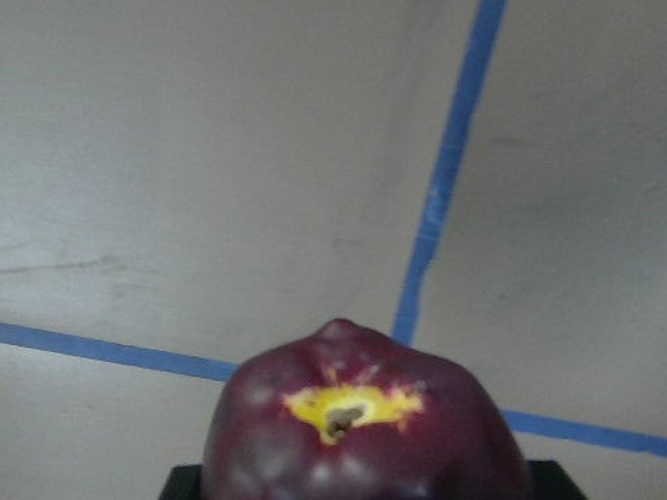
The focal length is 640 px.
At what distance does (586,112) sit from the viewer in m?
0.247

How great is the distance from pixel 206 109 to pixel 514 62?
4.58 inches

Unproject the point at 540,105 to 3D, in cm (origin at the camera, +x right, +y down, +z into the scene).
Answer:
(7.8, -5.5, 24.6)

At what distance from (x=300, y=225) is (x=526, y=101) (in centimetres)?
9.9

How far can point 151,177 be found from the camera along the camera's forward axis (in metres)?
0.253

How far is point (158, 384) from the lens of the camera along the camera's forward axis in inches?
11.12

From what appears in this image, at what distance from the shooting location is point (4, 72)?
0.785 feet

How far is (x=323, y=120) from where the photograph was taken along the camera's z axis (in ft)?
0.808

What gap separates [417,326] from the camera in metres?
0.274

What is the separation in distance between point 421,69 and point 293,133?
0.176 ft

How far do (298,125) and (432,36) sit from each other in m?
0.059

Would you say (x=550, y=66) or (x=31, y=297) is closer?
(x=550, y=66)

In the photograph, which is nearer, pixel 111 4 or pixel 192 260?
pixel 111 4

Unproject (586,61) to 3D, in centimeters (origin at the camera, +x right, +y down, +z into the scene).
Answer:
(9.3, -7.0, 24.1)

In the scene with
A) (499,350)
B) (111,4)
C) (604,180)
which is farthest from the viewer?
(499,350)

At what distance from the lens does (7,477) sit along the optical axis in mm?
298

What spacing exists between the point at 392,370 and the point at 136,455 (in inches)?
7.34

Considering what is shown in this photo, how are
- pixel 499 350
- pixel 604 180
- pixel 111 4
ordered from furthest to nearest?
1. pixel 499 350
2. pixel 604 180
3. pixel 111 4

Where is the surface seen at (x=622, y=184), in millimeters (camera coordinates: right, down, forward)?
(113, -26, 256)

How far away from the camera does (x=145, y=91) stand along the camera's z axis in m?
0.242

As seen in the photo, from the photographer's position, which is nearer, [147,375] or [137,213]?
[137,213]

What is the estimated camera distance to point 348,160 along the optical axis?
0.251 metres

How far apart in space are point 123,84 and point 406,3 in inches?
4.30
